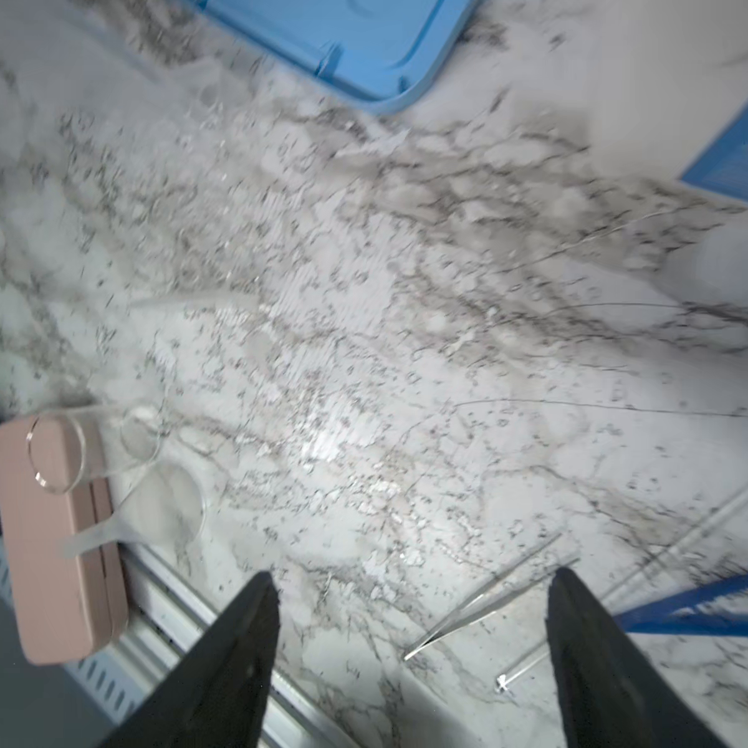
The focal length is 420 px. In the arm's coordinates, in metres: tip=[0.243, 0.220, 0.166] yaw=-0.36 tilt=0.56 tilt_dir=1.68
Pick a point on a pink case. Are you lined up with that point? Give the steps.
Pink case: at (71, 598)
Where the gripper would land: (473, 460)
Gap right in the image ≈ -0.270 m
Gap up in the image ≈ -0.096 m
Image right, in the arm's axes = (cos(yaw), sin(yaw)) = (cos(-0.36), sin(-0.36)) = (0.936, -0.352)
Image up, in the arm's axes = (-sin(yaw), cos(yaw)) = (0.352, 0.936)
Move = gap right × image right + gap up × image up = -0.270 × (0.936, -0.352) + (-0.096) × (0.352, 0.936) = (-0.287, 0.005) m
Target = tip + move = (0.243, 0.220) + (-0.287, 0.005) = (-0.044, 0.225) m
Length of the move = √((-0.287)² + 0.005²) = 0.287 m
Lined up (within 0.02 m)? 0.287 ≥ 0.02, so no
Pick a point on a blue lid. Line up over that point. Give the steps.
Blue lid: at (374, 48)
Where the gripper would land: (473, 460)
Gap right in the image ≈ -0.055 m
Gap up in the image ≈ 0.227 m
Image right, in the arm's axes = (cos(yaw), sin(yaw)) = (cos(-0.36), sin(-0.36)) = (0.936, -0.352)
Image up, in the arm's axes = (-sin(yaw), cos(yaw)) = (0.352, 0.936)
Move = gap right × image right + gap up × image up = -0.055 × (0.936, -0.352) + 0.227 × (0.352, 0.936) = (0.028, 0.232) m
Target = tip + move = (0.243, 0.220) + (0.028, 0.232) = (0.271, 0.452) m
Length of the move = √(0.028² + 0.232²) = 0.234 m
Lined up already (within 0.02 m)? 0.234 ≥ 0.02, so no
